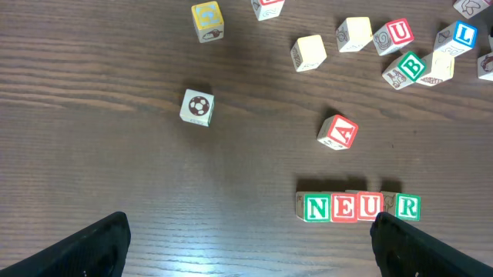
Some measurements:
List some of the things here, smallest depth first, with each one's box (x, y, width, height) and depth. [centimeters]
1. wooden letter block: [179, 89, 35, 38]; 26.3 cm
2. wooden letter block: [296, 192, 35, 30]; 26.5 cm
3. wooden letter block: [331, 193, 28, 30]; 27.0 cm
4. wooden letter block: [357, 192, 27, 29]; 27.3 cm
5. wooden letter block: [192, 1, 32, 42]; 27.6 cm
6. wooden letter block: [396, 193, 25, 28]; 27.8 cm
7. wooden letter block: [317, 115, 41, 35]; 27.8 cm
8. wooden letter block: [381, 191, 16, 24]; 28.6 cm
9. wooden letter block: [291, 35, 36, 37]; 28.6 cm
10. wooden letter block: [336, 17, 37, 35]; 29.7 cm
11. wooden letter block: [382, 52, 44, 38]; 29.9 cm
12. wooden letter block: [374, 18, 40, 37]; 30.3 cm
13. wooden letter block: [417, 52, 37, 34]; 30.5 cm
14. wooden letter block: [434, 21, 44, 36]; 31.4 cm

